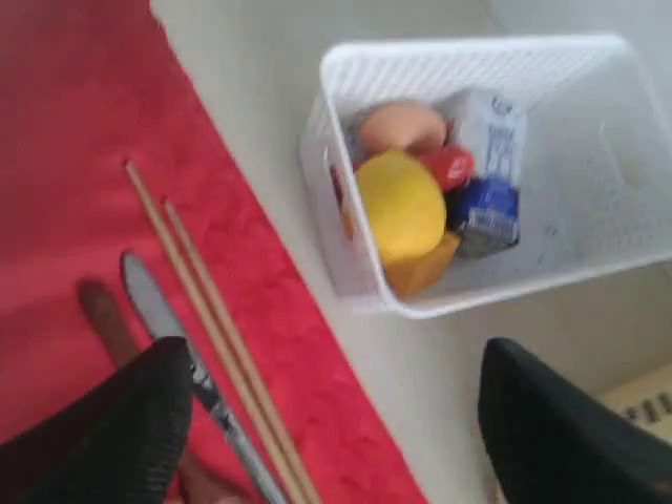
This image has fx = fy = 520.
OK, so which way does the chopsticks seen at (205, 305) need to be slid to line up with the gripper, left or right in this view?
right
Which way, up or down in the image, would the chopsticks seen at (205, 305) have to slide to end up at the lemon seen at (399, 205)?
up
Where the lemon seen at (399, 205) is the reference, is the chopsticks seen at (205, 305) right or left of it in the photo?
left
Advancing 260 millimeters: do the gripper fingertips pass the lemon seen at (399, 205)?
Yes.
